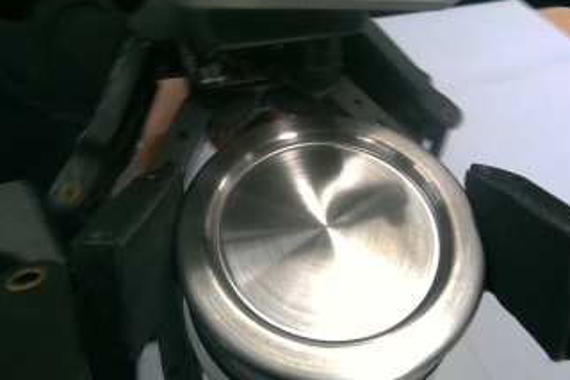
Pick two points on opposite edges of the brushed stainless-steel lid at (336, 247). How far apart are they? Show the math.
Physical size ~ 6.0 cm
Edges: (179, 247), (480, 247)
Size in pixels = 480 - 179 = 301 px
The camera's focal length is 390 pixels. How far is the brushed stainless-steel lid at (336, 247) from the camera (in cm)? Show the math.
Depth = focal length * physical size / size in pixels = 390 * 6.0 / 301 = 7.8 cm
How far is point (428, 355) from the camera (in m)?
0.07
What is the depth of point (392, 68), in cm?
12.8
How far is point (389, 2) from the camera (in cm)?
7.5
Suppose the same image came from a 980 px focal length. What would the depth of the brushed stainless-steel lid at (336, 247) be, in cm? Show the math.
Depth = focal length * physical size / size in pixels = 980 * 6.0 / 301 = 19.5 cm
